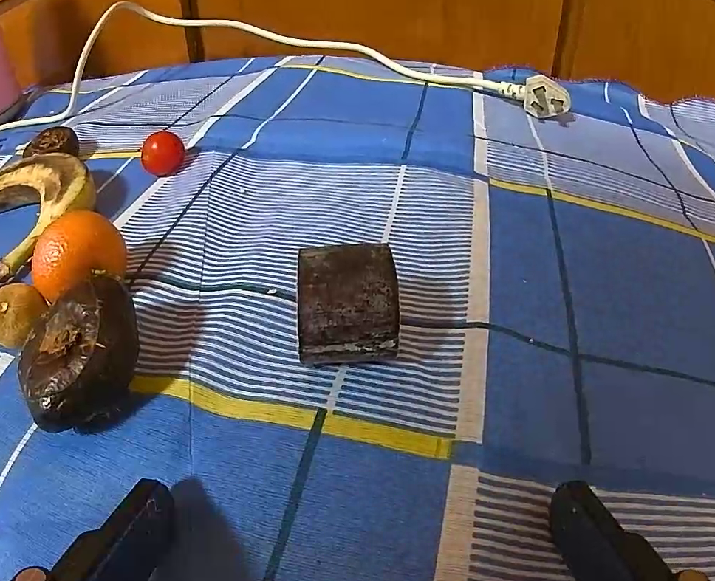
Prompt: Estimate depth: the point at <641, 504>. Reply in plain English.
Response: 9.9 centimetres.

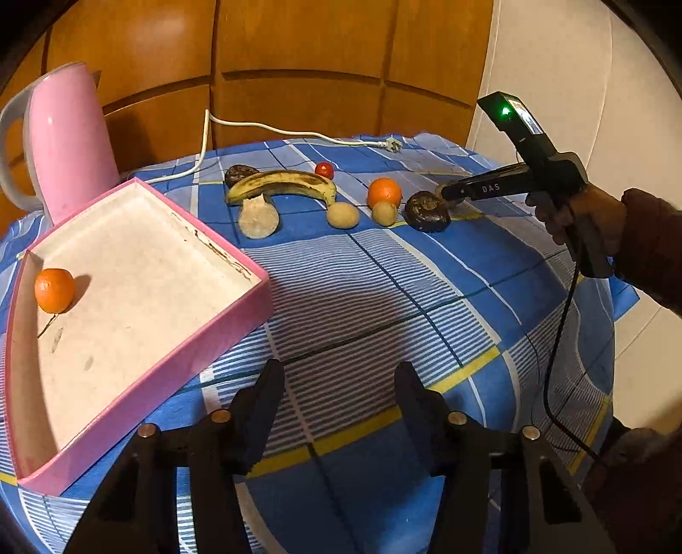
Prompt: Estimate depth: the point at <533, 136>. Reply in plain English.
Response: 14.8 centimetres.

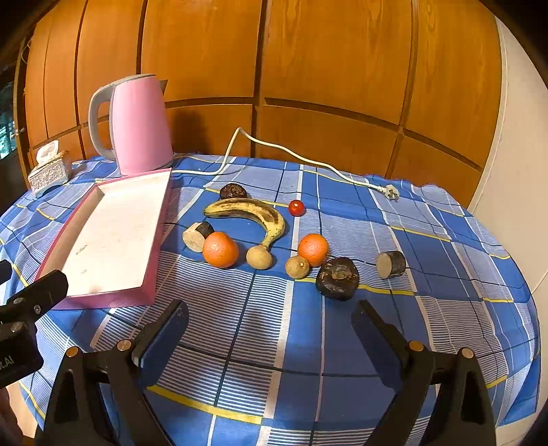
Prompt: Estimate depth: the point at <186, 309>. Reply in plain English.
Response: 10.5 centimetres.

